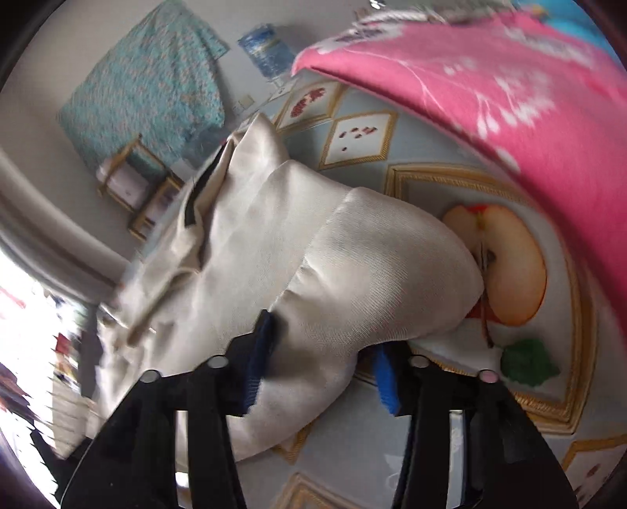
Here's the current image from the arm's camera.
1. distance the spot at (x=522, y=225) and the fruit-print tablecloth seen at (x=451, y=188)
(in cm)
Roughly 5.0 centimetres in a straight line.
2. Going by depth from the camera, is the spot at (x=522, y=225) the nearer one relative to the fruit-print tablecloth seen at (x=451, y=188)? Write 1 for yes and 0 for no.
1
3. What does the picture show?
A black gripper with blue pads is at a cream cloth on a fruit-printed surface, next to a pink floral cloth.
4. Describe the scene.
A black two-fingered gripper with blue inner pads is at a piece of cream fabric lying on a surface printed with framed fruit pictures. A bright pink cloth with a pale floral pattern is on the right. In the blurry background are a patterned teal cloth, a large blue water bottle and some wooden furniture.
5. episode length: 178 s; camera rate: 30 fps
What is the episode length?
178 s
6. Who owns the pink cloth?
The photo can't show who owns the pink cloth.
